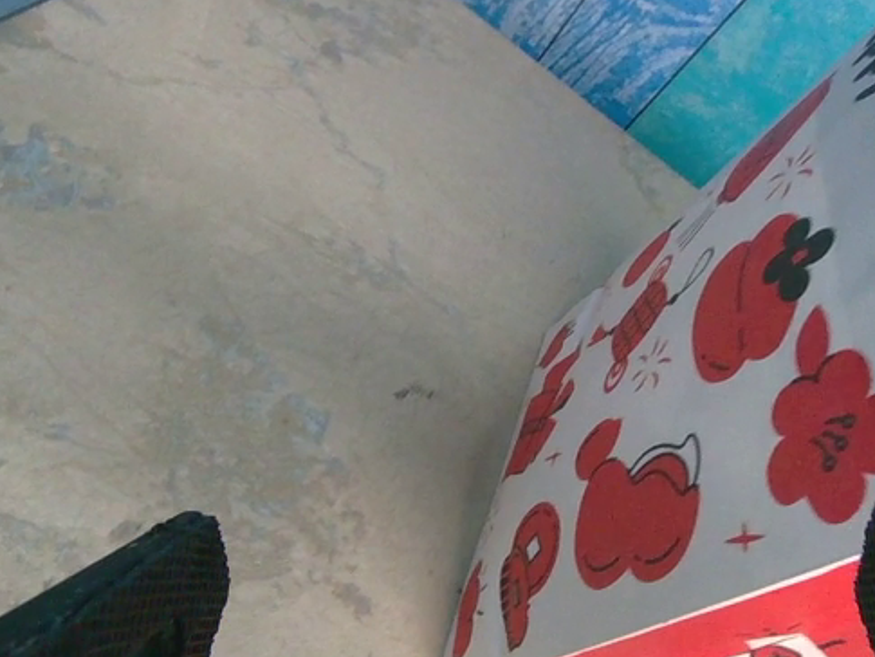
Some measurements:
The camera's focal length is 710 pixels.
[request] Quick check: fingertips to the bag at x=868, y=320, along the approach axis, how far? Answer in a sentence.
[reply] The forward distance from the fingertips along the approach axis to the bag at x=868, y=320 is 0.074 m.
[request] Work out how far left or right the bag at x=868, y=320 is from the claw. Answer in a sentence.
[reply] In the left-right direction, the bag at x=868, y=320 is displaced from the claw by 0.076 m to the right.
